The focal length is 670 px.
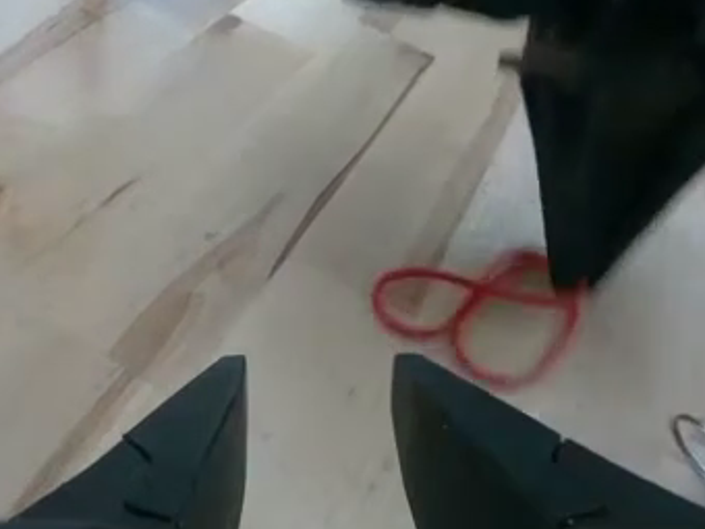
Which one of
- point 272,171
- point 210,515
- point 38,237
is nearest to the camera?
point 210,515

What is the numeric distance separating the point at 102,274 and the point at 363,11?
0.208 m

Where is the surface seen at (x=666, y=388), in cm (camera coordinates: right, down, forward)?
(9.7, 3.9, 22.4)

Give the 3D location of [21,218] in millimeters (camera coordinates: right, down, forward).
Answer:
(-98, -14, 187)

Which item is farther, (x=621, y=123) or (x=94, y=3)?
(x=94, y=3)

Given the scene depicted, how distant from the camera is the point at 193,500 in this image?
61mm

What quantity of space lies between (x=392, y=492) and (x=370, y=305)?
58 mm

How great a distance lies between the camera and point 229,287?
196 millimetres

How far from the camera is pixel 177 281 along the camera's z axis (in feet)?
0.629

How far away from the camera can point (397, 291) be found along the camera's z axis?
0.707 ft

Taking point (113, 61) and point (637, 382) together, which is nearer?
point (637, 382)

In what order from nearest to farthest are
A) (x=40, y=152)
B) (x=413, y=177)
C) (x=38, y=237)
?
(x=38, y=237)
(x=40, y=152)
(x=413, y=177)

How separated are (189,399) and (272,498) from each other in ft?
0.275

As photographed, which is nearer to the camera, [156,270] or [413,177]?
[156,270]

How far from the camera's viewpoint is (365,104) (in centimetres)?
27.9

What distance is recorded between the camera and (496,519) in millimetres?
74

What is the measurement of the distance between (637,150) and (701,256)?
3.54 inches

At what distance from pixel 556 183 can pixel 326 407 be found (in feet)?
0.342

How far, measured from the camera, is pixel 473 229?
0.247m

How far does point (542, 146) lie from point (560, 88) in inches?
0.89

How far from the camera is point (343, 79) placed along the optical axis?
28.6cm

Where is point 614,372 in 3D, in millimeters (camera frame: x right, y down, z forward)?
(81, 34, 222)

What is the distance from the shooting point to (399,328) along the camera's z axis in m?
0.206
